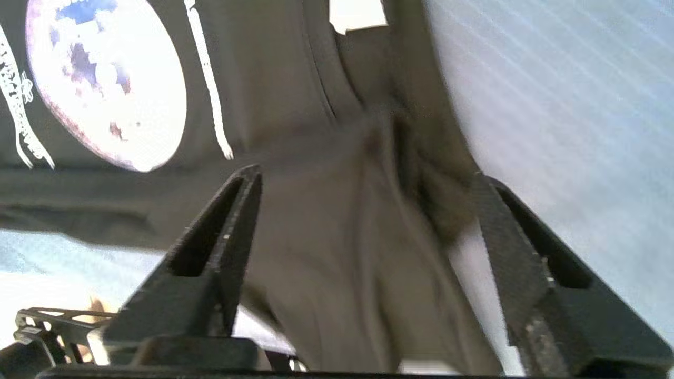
[INFO] excess range of the spot at pixel [147, 183] relative to the spot at pixel [526, 63]: 12.0 centimeters.
[INFO] front-most of the spot at pixel [339, 208], the spot at pixel [555, 158]: The spot at pixel [555, 158].
[INFO] farther from camera (the spot at pixel [428, 38] vs the spot at pixel [67, 205]): The spot at pixel [67, 205].
[INFO] depth at the spot at pixel [102, 126]: 25.4 centimeters.
